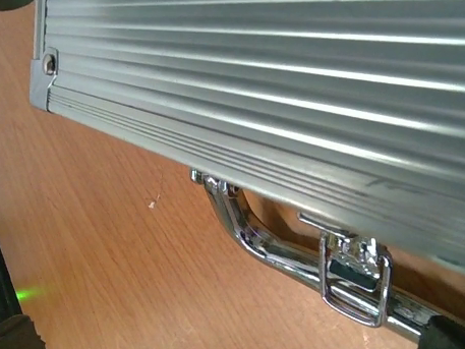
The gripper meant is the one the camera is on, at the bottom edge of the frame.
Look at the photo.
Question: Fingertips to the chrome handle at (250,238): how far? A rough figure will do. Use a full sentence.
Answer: The distance separating the chrome handle at (250,238) from the fingertips is 5 centimeters.

